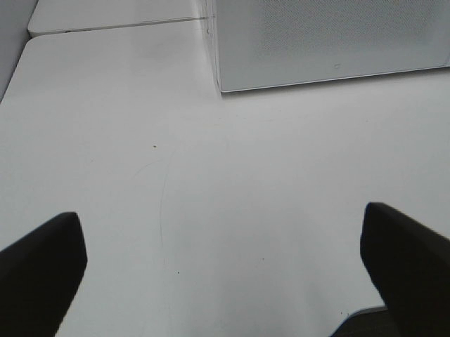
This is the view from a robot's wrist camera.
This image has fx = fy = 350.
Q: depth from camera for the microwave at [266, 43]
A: 450 mm
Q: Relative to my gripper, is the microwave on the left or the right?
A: Right
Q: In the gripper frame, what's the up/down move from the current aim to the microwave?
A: Up: 45 mm
